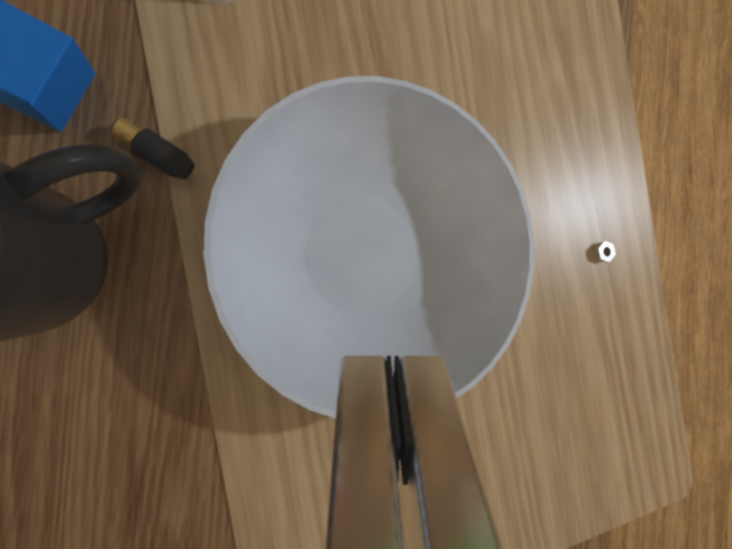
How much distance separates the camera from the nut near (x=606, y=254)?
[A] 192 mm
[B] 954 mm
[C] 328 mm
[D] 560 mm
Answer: C
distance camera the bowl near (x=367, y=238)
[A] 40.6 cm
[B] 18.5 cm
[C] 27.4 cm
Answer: C
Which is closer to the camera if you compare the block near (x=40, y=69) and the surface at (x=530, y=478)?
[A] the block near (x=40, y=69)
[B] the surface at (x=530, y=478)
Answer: A
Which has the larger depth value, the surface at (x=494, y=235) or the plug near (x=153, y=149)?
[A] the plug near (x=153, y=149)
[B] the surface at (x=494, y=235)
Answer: B
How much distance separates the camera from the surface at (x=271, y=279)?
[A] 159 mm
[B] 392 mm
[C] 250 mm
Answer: C
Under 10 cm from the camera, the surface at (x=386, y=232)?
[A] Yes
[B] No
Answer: B
